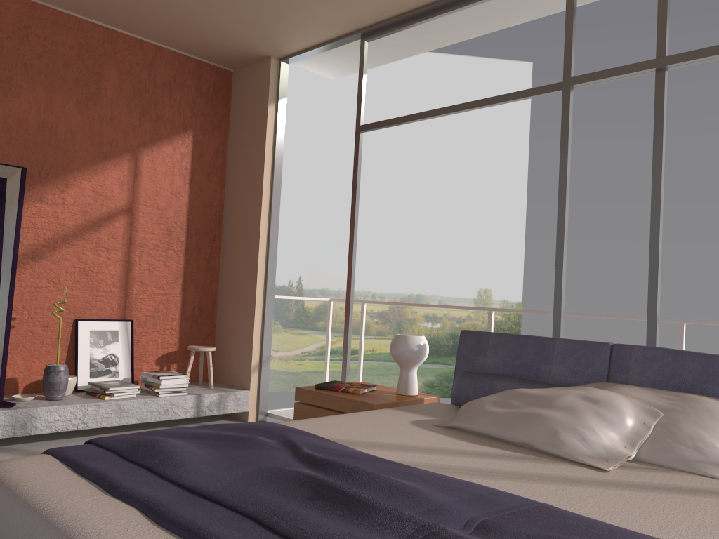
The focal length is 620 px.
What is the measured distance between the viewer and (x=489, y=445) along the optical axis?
237 centimetres

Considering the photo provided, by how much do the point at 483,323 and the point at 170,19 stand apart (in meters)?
19.5

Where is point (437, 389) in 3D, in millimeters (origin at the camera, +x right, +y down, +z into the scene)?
(2839, 4367, 22579)

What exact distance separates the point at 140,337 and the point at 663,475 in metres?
4.21

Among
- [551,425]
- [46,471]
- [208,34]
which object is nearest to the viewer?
[46,471]

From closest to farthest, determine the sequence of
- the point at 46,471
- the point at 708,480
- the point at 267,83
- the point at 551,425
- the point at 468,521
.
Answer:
the point at 468,521, the point at 46,471, the point at 708,480, the point at 551,425, the point at 267,83

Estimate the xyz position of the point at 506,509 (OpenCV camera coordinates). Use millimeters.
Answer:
(368, 599, 1557)

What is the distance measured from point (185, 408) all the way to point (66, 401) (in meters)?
0.87

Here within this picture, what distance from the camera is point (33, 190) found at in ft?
15.0

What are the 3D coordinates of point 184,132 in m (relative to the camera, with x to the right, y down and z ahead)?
(-1.53, -1.20, 5.45)

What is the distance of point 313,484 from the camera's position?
158cm

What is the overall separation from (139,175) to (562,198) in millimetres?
3408

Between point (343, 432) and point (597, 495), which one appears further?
point (343, 432)

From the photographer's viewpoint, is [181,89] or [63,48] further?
[181,89]

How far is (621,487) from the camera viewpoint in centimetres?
189

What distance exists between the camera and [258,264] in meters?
5.32

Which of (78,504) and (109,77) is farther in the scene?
(109,77)

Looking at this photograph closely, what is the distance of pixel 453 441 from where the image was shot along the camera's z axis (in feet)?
7.89

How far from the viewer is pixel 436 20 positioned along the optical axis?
4.56 m

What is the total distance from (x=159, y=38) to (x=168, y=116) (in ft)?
2.06

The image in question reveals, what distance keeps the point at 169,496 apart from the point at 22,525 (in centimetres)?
33

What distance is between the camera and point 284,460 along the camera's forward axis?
1.86 m

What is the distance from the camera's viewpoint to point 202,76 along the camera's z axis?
5576mm
